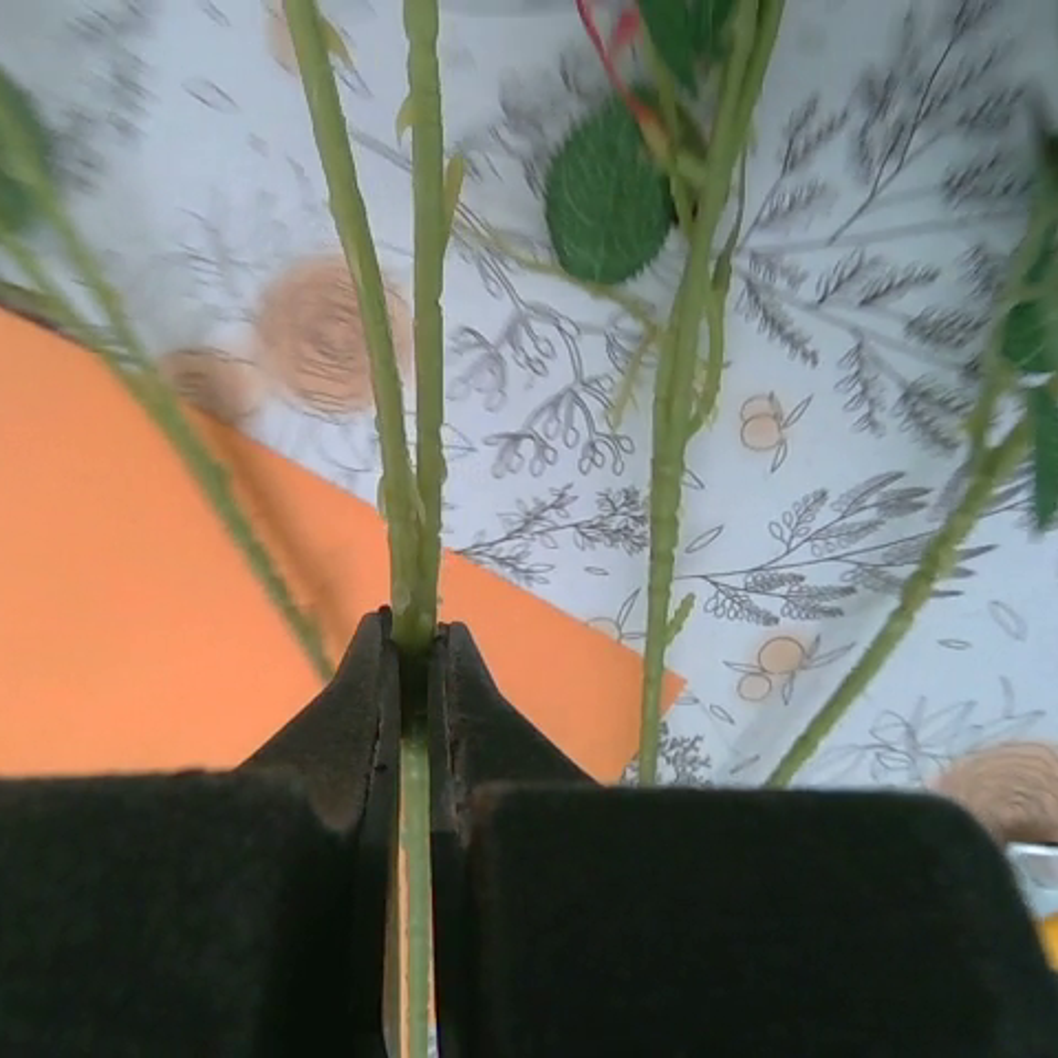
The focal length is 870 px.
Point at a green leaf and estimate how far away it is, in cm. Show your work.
Location: (611, 214)
Edge pixels: (567, 137), (638, 269)
Apparent size = √((638 - 567)² + (269 - 137)²) = 150 px
Real size ≈ 3.2 cm
Depth = focal length × real size / apparent size = 870 × 3.2 / 150 = 18.6 cm
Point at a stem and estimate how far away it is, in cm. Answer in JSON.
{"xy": [997, 461], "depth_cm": 20.5}
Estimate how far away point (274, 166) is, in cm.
20.5
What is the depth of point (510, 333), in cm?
21.0
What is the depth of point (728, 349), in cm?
20.6
